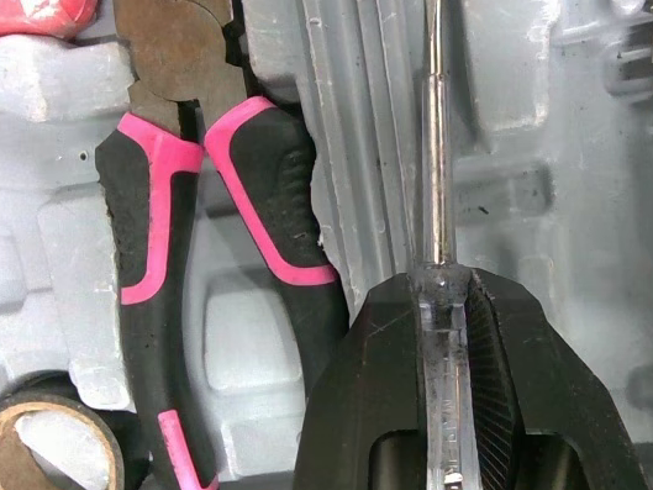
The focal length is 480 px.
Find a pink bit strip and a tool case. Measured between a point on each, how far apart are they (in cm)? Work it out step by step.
Pink bit strip: pixel (170, 156), depth ≈ 10.5 cm
Tool case: pixel (595, 209), depth ≈ 11.1 cm
Difference in the image plane ≈ 9.6 cm
Depth difference = 11.1 - 10.5 = 0.6 cm
Distance = √(difference in the image plane² + depth difference²) = √(9.6² + 0.6²) = 9.6 cm
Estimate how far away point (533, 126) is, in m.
0.105
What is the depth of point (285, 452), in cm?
12.0
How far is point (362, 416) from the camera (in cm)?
6.1
